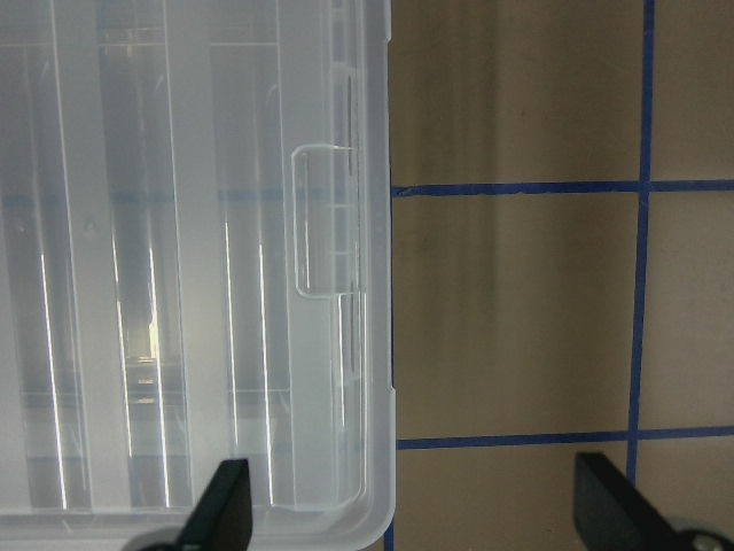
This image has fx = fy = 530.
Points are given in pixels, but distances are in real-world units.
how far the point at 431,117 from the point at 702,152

9.8 inches.

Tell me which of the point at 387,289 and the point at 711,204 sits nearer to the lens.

The point at 387,289.

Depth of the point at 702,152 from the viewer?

19.0 inches.

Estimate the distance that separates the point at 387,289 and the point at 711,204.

14.1 inches.

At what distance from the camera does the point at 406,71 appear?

18.3 inches.

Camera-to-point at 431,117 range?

18.6 inches.

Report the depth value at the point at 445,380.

19.8 inches.

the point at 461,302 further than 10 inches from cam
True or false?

True.

